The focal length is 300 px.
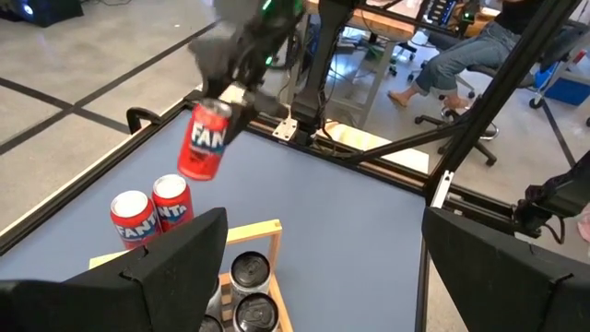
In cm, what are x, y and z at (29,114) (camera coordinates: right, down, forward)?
(-190.9, -38.6, 209.8)

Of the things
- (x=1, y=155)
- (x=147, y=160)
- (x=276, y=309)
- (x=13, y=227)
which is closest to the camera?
(x=276, y=309)

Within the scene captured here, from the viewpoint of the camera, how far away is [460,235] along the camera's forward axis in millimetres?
85

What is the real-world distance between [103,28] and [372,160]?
3689 millimetres

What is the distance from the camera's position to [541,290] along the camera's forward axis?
0.198 feet

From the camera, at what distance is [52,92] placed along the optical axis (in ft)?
7.556

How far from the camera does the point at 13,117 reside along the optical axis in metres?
2.050

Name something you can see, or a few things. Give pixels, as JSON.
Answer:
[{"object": "red canned beverage", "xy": [205, 138]}]

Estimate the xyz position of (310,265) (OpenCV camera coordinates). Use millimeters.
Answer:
(25, 193, 598)

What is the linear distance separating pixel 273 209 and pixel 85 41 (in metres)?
3.396

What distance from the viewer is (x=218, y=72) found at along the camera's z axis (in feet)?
1.318

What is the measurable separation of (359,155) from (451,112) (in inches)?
87.77

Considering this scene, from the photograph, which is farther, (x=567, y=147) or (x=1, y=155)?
(x=567, y=147)

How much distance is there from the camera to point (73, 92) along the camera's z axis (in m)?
2.346

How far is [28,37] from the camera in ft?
9.342

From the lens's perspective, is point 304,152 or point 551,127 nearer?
point 304,152

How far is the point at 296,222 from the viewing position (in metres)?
0.671
